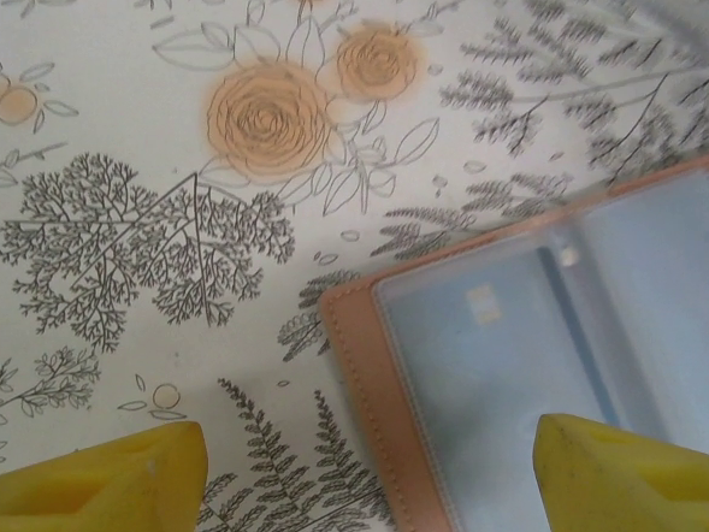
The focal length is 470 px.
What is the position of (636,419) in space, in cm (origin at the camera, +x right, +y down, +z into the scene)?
(8.3, 4.5, 13.6)

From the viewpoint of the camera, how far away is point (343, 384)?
0.140 metres

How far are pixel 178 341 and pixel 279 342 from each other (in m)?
0.030

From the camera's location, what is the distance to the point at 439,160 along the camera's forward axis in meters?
0.155

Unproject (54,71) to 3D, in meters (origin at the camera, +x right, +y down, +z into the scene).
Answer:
(-0.096, -0.062, 0.150)

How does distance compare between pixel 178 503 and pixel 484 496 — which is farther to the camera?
pixel 484 496

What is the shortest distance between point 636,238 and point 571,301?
0.030m

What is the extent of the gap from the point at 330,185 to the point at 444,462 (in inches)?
3.53

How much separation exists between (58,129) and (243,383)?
9.8 cm

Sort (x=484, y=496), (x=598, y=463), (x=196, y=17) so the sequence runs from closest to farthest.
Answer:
(x=598, y=463)
(x=484, y=496)
(x=196, y=17)

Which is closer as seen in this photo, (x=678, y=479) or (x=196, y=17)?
(x=678, y=479)

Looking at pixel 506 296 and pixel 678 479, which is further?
pixel 506 296

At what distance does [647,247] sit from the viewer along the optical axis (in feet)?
0.474

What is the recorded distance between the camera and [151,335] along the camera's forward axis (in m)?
0.138

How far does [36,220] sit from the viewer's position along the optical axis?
141 mm

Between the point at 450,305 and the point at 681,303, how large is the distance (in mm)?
74

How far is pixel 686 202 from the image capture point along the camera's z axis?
14.9 cm

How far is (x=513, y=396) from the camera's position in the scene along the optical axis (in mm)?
134

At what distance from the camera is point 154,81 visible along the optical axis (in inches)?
5.99

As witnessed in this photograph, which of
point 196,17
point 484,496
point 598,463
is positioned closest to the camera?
point 598,463

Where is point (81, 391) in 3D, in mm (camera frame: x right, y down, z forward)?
(-78, 36, 134)

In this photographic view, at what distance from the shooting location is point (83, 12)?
0.154 meters
